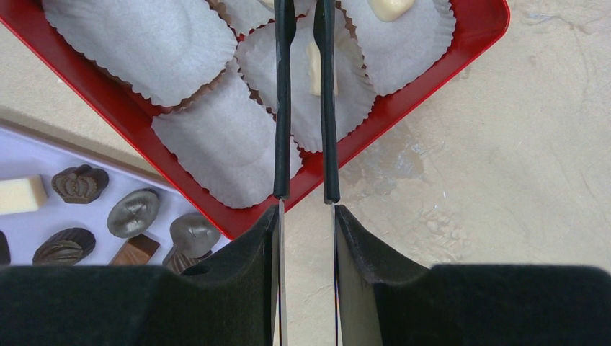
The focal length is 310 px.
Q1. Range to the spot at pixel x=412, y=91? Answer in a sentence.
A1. The spot at pixel x=412, y=91 lies at roughly 19.3cm from the camera.

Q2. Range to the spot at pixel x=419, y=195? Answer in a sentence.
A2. The spot at pixel x=419, y=195 lies at roughly 26.2cm from the camera.

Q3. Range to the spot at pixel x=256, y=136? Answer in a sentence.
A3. The spot at pixel x=256, y=136 lies at roughly 21.7cm from the camera.

